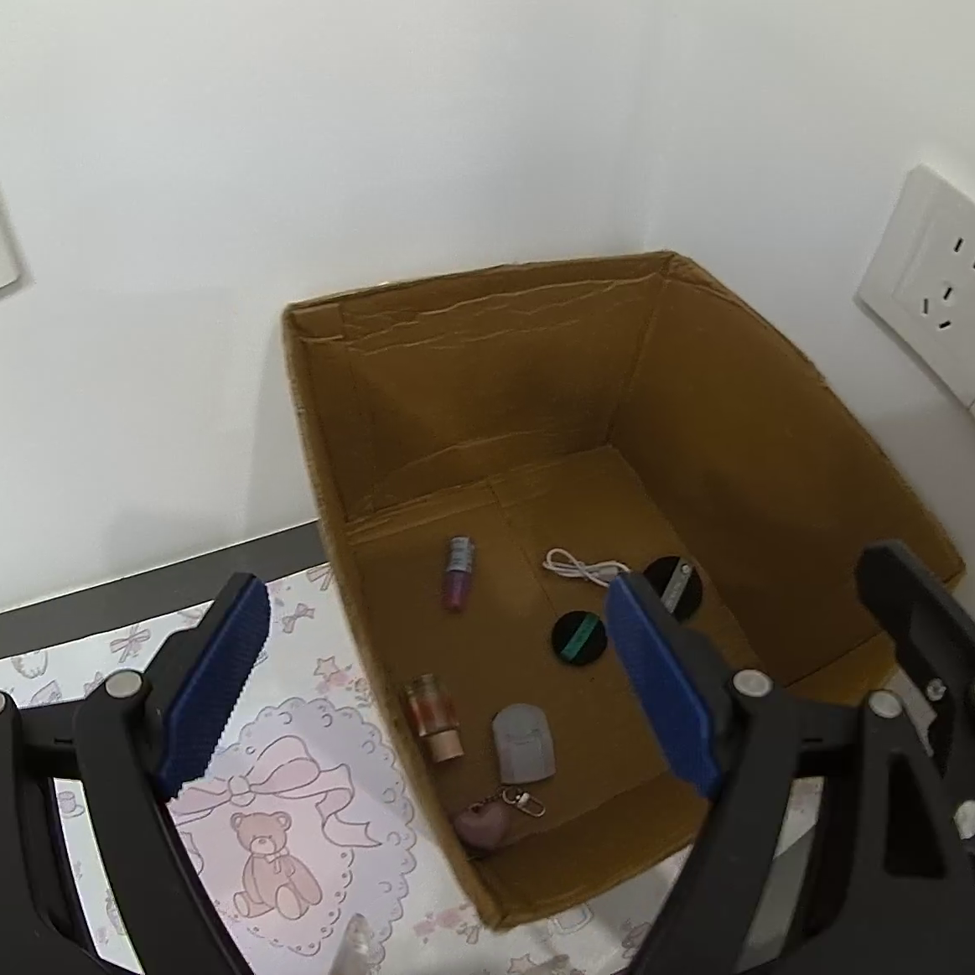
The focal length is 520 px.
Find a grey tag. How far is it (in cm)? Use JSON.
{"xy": [523, 743], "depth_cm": 28.7}
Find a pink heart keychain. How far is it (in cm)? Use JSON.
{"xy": [485, 822], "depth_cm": 25.0}
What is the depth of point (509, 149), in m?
0.26
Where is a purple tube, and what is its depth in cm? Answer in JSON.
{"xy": [458, 573], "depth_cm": 36.9}
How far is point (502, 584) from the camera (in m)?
0.38
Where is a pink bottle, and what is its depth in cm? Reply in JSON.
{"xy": [433, 718], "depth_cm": 29.5}
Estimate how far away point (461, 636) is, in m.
0.35
